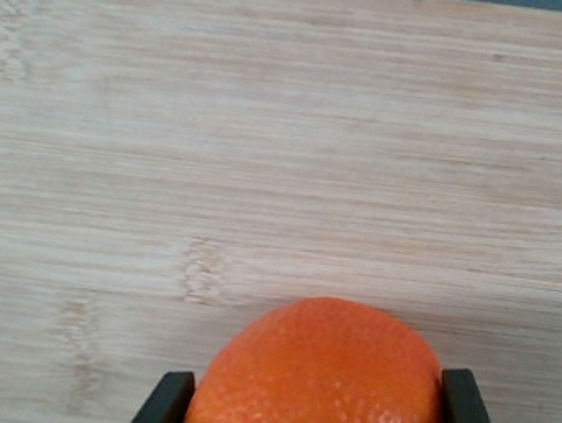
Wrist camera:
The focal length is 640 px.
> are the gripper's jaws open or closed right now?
open, one on each side
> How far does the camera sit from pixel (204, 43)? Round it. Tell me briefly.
Roughly 0.18 metres from the viewpoint.
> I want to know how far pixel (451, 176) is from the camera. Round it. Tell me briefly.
0.17 metres from the camera.
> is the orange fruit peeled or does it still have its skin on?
skin still on
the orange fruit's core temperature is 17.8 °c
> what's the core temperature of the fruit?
17.8 °c
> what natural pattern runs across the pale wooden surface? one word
grain
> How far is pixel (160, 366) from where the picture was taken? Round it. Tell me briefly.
0.19 metres or so.
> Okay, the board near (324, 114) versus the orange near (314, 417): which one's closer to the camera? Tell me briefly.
The orange is in front.
